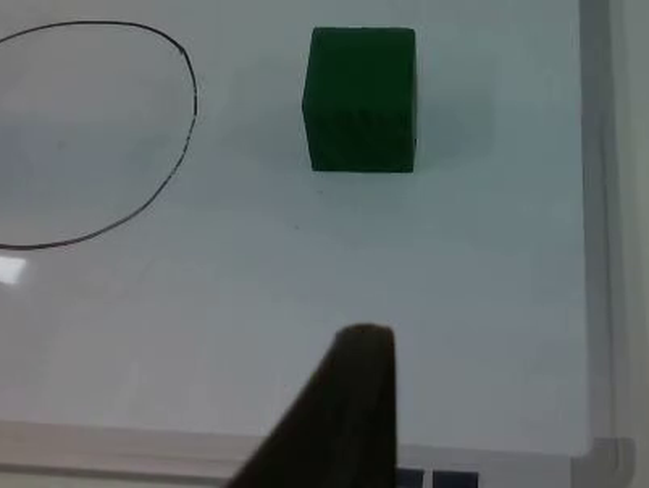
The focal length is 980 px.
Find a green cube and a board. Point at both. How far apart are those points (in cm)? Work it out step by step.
Green cube: at (362, 68), depth ≈ 44.6 cm
Board: at (189, 319), depth ≈ 42.7 cm
Offset across the image ≈ 13.2 cm
Depth offset = 44.6 − 42.7 = 1.9 cm
Distance = √(offset across the image² + depth offset²) = √(13.2² + 1.9²) = 13.3 cm
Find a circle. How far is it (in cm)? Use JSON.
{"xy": [60, 136], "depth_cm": 49.5}
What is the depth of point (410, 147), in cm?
45.7
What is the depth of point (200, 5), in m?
0.554
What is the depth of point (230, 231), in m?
0.455
